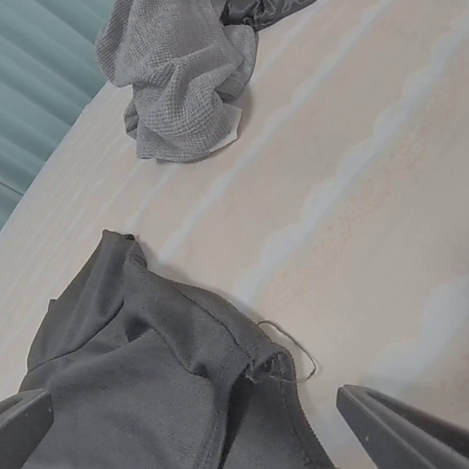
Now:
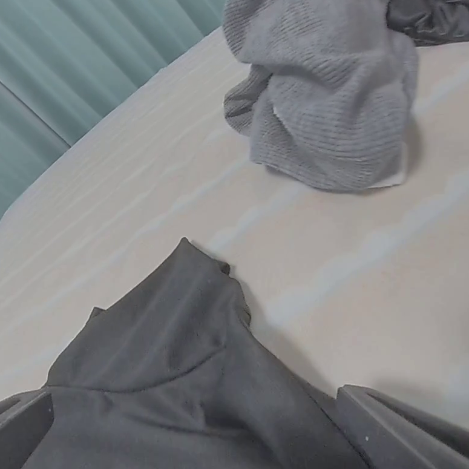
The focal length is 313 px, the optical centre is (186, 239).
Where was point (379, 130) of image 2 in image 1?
[196, 106]
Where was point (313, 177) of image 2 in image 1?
[176, 155]
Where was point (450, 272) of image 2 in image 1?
[264, 183]
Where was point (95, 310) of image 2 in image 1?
[51, 301]
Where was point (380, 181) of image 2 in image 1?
[219, 142]
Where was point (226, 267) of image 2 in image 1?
[132, 236]
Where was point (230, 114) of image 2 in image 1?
[130, 128]
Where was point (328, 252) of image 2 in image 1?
[192, 202]
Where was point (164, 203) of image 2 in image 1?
[95, 212]
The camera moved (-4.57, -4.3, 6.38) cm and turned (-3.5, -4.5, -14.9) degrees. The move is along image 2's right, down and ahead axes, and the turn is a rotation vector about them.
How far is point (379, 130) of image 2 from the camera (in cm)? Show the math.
Match in image 1: (196, 106)
Lens distortion: too large to triangulate
Depth ~ 13.0 cm
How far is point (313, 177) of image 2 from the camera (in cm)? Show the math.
Match in image 1: (176, 155)
Lens distortion: too large to triangulate
Depth ~ 17.9 cm
